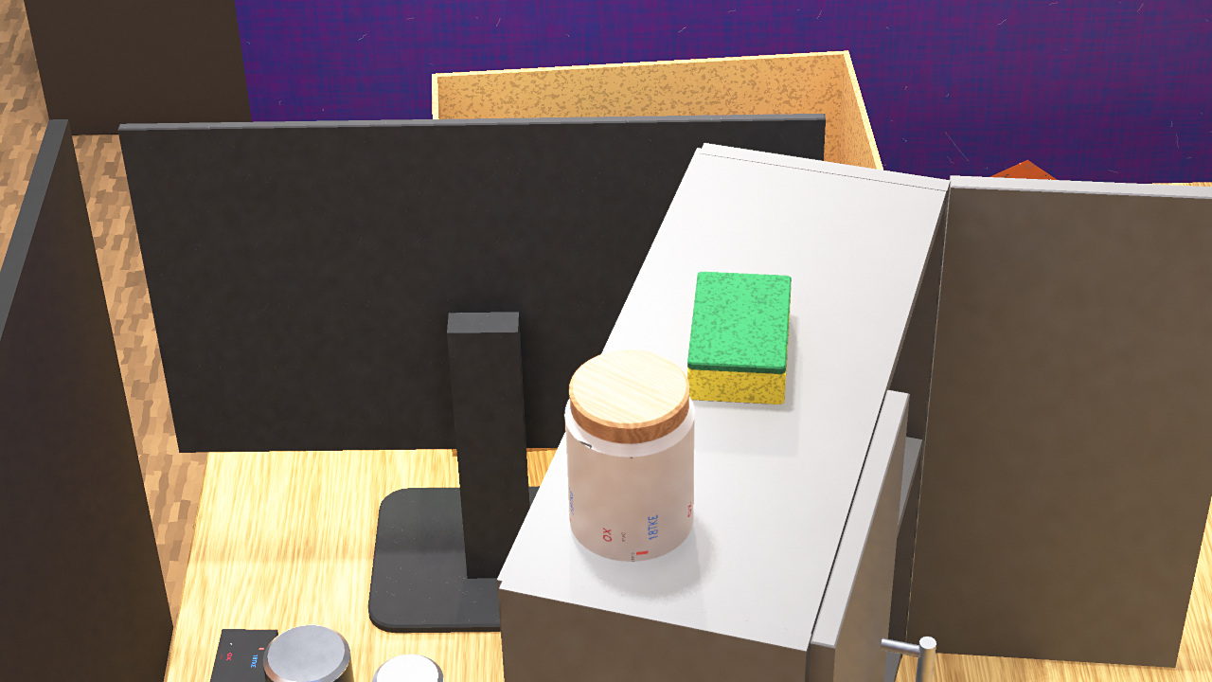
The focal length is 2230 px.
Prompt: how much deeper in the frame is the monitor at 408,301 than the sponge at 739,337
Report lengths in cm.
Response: 38

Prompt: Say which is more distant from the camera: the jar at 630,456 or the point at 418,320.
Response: point at 418,320

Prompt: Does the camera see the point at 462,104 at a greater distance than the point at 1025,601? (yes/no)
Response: Yes.

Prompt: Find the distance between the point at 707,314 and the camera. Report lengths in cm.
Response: 138

